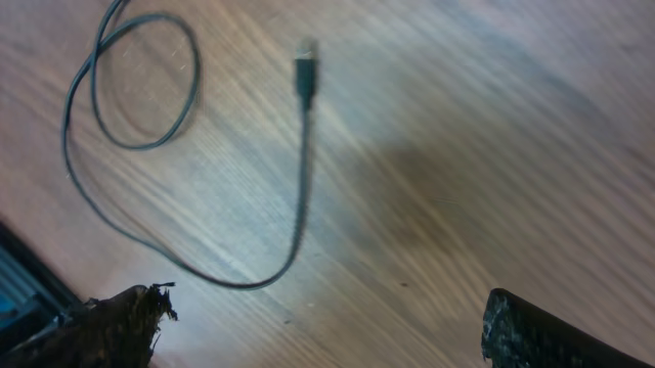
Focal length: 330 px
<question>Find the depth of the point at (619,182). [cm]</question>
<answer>21.2 centimetres</answer>
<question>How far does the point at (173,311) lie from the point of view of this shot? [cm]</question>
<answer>34.8 centimetres</answer>
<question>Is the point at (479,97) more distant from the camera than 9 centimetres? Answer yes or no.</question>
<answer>yes</answer>
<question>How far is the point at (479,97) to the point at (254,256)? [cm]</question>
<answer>22.3 centimetres</answer>
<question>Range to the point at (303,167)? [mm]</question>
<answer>265 millimetres</answer>
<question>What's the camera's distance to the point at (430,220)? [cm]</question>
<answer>25.0 centimetres</answer>
